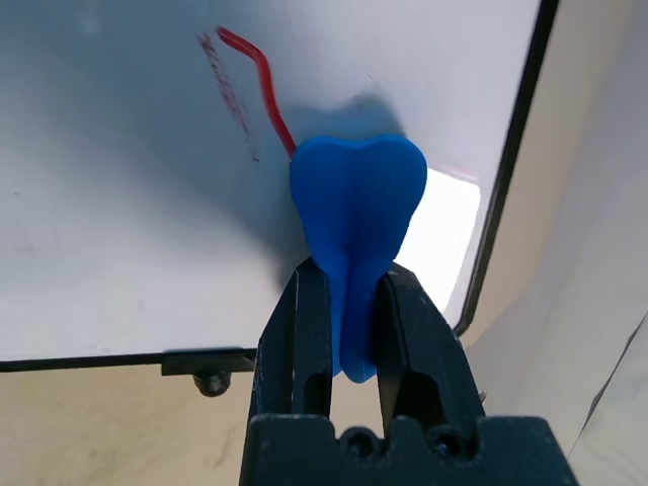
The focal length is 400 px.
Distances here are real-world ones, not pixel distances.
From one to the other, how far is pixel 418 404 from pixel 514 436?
0.022 meters

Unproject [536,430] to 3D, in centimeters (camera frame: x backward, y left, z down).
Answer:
(-6.5, -3.6, 3.1)

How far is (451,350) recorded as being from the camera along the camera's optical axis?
86 mm

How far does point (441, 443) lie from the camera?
6.5 centimetres

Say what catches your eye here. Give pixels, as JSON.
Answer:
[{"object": "red stroke", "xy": [265, 86]}]

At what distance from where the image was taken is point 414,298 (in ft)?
0.327

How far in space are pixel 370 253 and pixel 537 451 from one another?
5.8cm

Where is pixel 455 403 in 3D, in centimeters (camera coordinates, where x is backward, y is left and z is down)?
(-7.4, -2.6, 3.0)

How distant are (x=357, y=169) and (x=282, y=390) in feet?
0.179

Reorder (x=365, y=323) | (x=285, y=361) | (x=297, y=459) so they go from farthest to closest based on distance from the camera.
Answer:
(x=365, y=323), (x=285, y=361), (x=297, y=459)

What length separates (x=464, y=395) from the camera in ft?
0.249

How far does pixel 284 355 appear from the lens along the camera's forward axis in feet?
0.271

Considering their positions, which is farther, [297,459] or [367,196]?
[367,196]

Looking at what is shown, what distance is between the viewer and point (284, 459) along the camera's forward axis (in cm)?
5.8

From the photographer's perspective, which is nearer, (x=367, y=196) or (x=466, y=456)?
(x=466, y=456)

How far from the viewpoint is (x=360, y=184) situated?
0.101 meters

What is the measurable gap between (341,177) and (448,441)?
0.204 feet

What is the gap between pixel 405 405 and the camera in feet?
0.278
